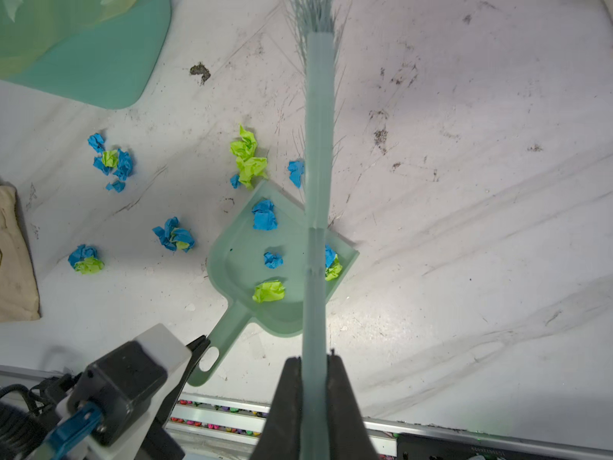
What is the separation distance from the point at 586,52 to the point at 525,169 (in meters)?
0.114

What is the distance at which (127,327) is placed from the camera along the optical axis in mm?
422

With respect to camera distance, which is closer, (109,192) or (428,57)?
(428,57)

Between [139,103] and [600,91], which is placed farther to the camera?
[139,103]

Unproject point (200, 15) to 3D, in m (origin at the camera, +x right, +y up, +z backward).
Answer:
(-0.140, 0.266, -0.338)

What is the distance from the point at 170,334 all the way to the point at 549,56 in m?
0.409

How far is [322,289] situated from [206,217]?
12.22 inches

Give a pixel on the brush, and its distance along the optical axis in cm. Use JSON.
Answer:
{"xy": [319, 119], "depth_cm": 8.9}

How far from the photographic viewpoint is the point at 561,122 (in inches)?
9.97

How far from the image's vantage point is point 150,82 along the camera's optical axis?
36.7 cm

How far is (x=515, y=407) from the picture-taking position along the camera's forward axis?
0.291m

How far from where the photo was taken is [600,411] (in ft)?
0.887

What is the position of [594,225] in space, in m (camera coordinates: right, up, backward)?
(0.291, 0.004, -0.255)

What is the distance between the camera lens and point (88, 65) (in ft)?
0.948

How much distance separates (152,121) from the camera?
1.222 feet

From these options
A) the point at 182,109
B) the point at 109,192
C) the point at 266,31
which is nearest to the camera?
the point at 266,31

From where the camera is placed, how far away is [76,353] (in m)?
0.456

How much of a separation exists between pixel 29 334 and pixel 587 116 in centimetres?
86.2
